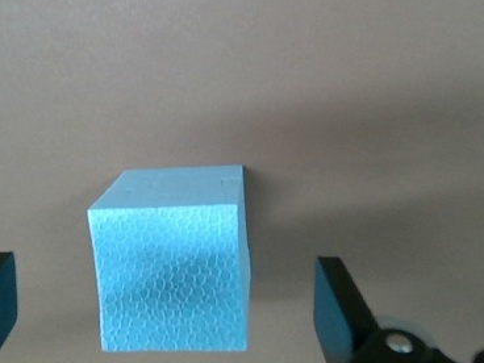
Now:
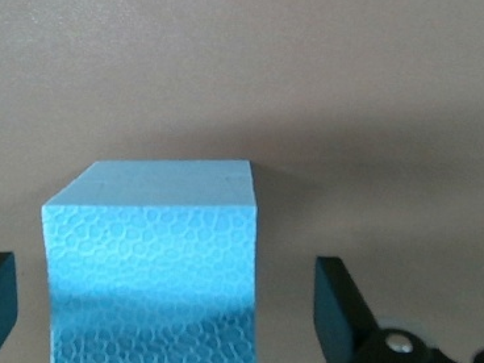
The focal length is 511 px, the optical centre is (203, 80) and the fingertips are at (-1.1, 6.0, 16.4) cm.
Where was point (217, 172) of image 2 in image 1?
[215, 177]
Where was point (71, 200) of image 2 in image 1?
[107, 205]
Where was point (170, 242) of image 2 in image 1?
[178, 232]
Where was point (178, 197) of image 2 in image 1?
[183, 199]
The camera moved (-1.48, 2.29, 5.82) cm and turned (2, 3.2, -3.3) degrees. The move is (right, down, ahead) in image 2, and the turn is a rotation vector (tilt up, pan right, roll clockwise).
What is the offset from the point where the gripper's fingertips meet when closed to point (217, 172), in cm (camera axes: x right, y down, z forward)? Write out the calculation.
In image 1: (215, 177)
Lens distortion: small
Corrected for the turn = (215, 177) rotated by (-2, -3.2, 3.3) degrees = (180, 195)
Disparity in x = 180 − 217 = -37 px
Pixels from centre = 180 − 203 = -23 px
Depth = (focal length × move right − pixels from centre × move ahead) ÷ disparity = (511 × (-1.48) − (-23) × 5.82) ÷ (-37) = (-756.28 − (-133.86)) ÷ (-37) = -622.42 ÷ (-37) = 16.8 cm
Right of the camera = (x − centre x) × depth ÷ focal length = (217 − 203) × 16.8 ÷ 511 = 0.5 cm
Down from the camera = (y − centre y) × depth ÷ focal length = (172 − 80) × 16.8 ÷ 511 = 3.0 cm
Offset = (right, down, depth) − fingertips = (0.5, 3.0, 16.8) − (-1.1, 6.0, 16.4) = (1.6, -3.0, 0.4) cm
Between the fingers? no
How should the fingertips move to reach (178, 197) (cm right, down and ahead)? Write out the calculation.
In image 1: (183, 199)
Lens distortion: small
Corrected for the turn = (183, 199) rotated by (-2, -3.2, 3.3) degrees = (147, 216)
Disparity in x = 147 − 178 = -31 px
Pixels from centre = 147 − 203 = -56 px
Depth = (focal length × move right − pixels from centre × move ahead) ÷ disparity = (511 × (-1.48) − (-56) × 5.82) ÷ (-31) = (-756.28 − (-325.92)) ÷ (-31) = -430.36 ÷ (-31) = 13.9 cm
Right of the camera = (x − centre x) × depth ÷ focal length = (178 − 203) × 13.9 ÷ 511 = -0.7 cm
Down from the camera = (y − centre y) × depth ÷ focal length = (197 − 80) × 13.9 ÷ 511 = 3.2 cm
Offset = (right, down, depth) − fingertips = (-0.7, 3.2, 13.9) − (-1.1, 6.0, 16.4) = (0.4, -2.8, -2.5) cm
Between the fingers? no
